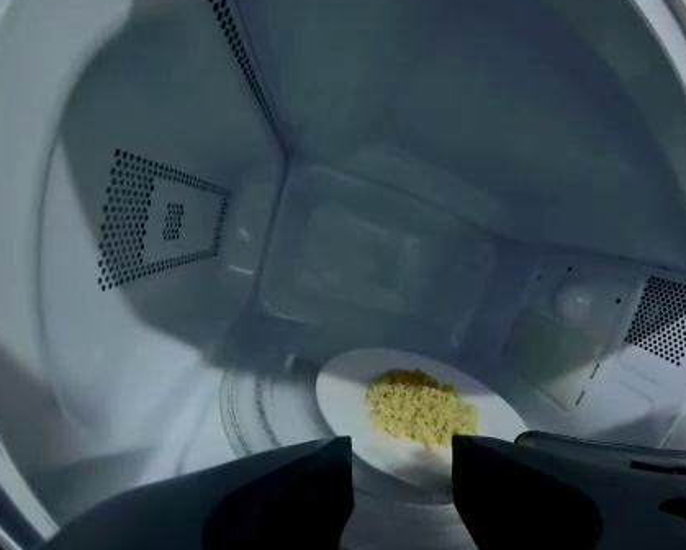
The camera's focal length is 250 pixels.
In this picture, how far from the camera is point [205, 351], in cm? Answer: 16.2 cm
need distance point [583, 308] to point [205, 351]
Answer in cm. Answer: 30.3 cm
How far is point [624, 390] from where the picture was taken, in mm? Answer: 92 mm
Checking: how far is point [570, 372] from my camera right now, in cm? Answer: 14.2 cm
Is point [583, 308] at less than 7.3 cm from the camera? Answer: No
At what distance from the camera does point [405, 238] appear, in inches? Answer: 11.8 in
